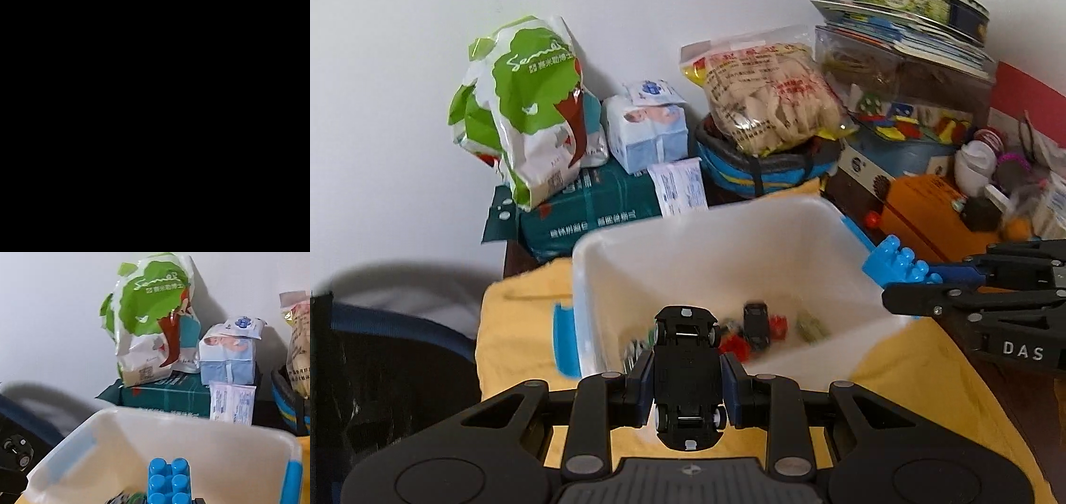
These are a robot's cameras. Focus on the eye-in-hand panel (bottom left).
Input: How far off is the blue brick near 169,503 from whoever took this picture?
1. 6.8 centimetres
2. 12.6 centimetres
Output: 2
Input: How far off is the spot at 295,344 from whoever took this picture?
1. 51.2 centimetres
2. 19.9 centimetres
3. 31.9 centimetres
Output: 1
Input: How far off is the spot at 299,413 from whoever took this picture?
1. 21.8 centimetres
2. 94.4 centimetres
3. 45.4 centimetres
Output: 3
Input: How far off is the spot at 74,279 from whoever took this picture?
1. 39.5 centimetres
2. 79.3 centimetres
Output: 2
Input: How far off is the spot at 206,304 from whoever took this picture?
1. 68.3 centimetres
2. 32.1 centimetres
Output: 1
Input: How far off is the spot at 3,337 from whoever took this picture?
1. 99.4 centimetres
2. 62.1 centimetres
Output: 1
